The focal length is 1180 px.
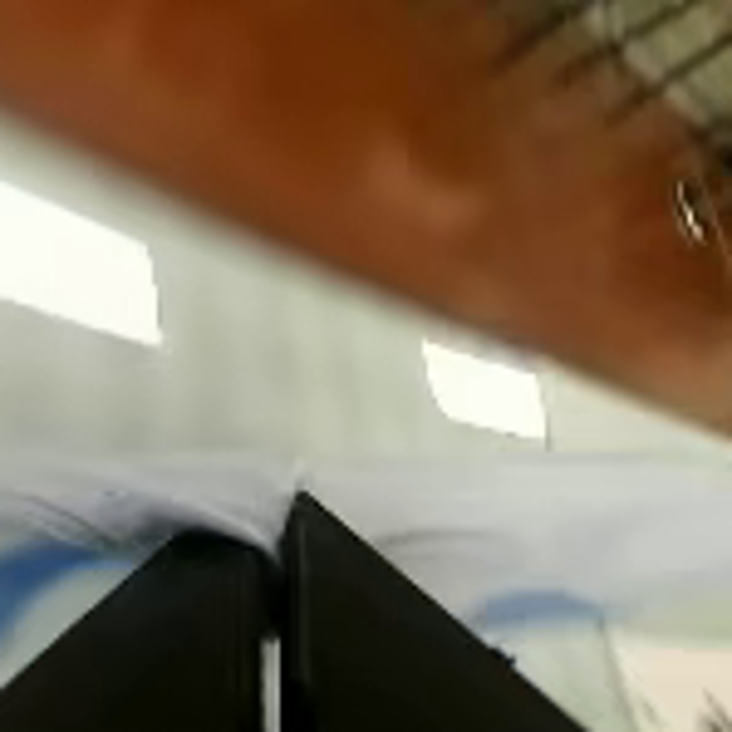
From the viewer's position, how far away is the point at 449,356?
102.7cm

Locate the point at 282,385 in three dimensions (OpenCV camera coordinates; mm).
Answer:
(-58, 14, 815)

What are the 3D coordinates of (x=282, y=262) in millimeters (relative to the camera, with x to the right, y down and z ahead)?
(-62, -76, 870)

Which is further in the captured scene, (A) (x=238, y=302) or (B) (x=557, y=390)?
(B) (x=557, y=390)

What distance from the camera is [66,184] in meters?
0.70

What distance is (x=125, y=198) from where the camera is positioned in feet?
2.43

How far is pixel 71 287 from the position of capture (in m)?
0.68

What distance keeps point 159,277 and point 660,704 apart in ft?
1.96

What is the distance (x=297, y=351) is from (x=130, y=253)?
0.16 metres

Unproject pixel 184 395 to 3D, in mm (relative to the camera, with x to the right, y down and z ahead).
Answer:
(-113, 18, 731)

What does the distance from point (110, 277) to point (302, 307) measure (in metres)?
0.19

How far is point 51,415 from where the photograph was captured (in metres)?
0.64

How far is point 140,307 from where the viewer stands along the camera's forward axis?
722 mm

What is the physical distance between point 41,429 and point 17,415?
17 mm

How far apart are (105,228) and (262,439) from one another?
0.17 metres

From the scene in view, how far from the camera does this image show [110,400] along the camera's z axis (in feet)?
2.23

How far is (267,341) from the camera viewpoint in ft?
2.68

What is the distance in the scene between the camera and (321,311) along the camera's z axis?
0.89 metres

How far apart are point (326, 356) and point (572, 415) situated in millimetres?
409
